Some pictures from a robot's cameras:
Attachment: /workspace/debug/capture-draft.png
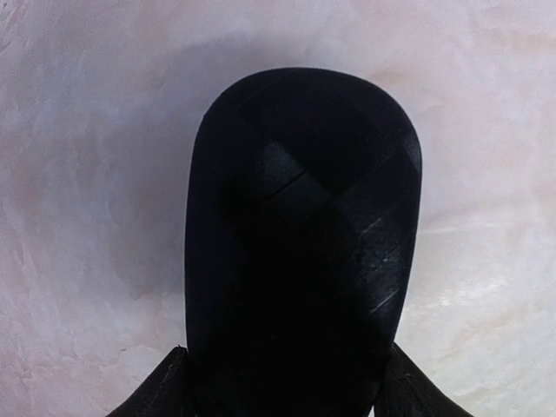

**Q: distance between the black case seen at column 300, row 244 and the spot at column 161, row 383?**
0.053 m

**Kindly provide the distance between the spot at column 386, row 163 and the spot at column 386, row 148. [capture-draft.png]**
0.003 m

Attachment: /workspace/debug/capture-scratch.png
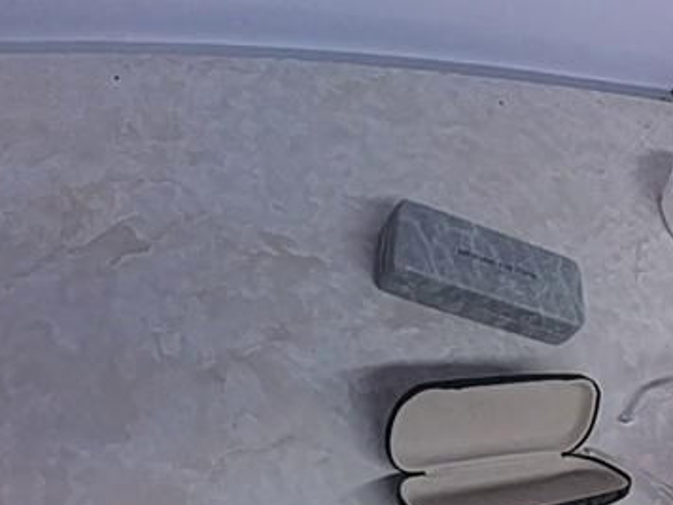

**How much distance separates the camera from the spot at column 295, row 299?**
0.448 m

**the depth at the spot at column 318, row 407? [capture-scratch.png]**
0.406 m

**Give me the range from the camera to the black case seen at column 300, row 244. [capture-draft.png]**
0.070 m

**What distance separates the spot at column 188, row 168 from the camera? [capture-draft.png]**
0.123 m

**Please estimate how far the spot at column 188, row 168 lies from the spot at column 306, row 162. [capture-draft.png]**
0.070 m

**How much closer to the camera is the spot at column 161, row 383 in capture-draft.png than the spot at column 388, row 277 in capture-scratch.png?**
0.394 m

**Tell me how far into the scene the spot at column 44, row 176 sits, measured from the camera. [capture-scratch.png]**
0.436 m

